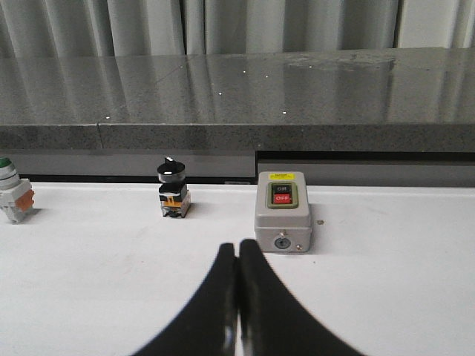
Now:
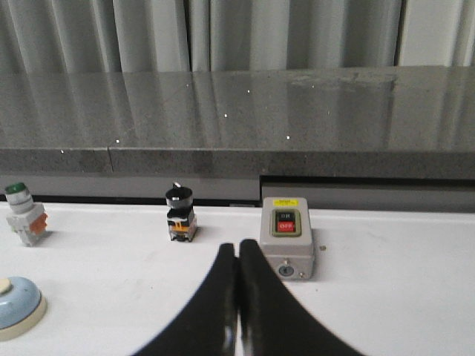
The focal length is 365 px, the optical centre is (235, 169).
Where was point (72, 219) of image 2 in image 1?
[61, 198]
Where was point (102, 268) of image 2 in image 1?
[90, 243]
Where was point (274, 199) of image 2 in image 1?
[270, 173]
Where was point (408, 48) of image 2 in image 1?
[407, 30]
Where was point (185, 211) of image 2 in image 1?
[178, 186]
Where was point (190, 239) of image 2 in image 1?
[183, 215]
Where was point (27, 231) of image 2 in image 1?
[13, 208]
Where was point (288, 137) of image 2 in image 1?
[284, 112]
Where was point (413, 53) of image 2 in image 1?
[412, 36]
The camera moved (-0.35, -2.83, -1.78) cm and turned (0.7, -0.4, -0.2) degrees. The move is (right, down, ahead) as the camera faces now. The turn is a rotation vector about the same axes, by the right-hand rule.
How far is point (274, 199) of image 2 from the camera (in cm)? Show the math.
Same point in image 1: (270, 173)
Lens distortion: small
Corrected for the turn = (270, 173) rotated by (-0.7, 0.4, 0.2) degrees = (273, 178)
Parallax in y = 178 - 199 = -21 px
Pixels from centre = 178 - 169 = 9 px
Depth = (focal length * move down - pixels from centre * move ahead) / parallax = (365 * (-2.83) - 9 * (-1.78)) / (-21) = (-1032.95 - (-16.02)) / (-21) = -1016.93 / (-21) = 48.4 cm
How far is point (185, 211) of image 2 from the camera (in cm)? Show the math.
Same point in image 1: (178, 186)
Lens distortion: small
Corrected for the turn = (178, 186) rotated by (-0.7, 0.4, 0.2) degrees = (181, 190)
Parallax in y = 190 - 211 = -21 px
Pixels from centre = 190 - 169 = 21 px
Depth = (focal length * move down - pixels from centre * move ahead) / parallax = (365 * (-2.83) - 21 * (-1.78)) / (-21) = (-1032.95 - (-37.38)) / (-21) = -995.57 / (-21) = 47.4 cm
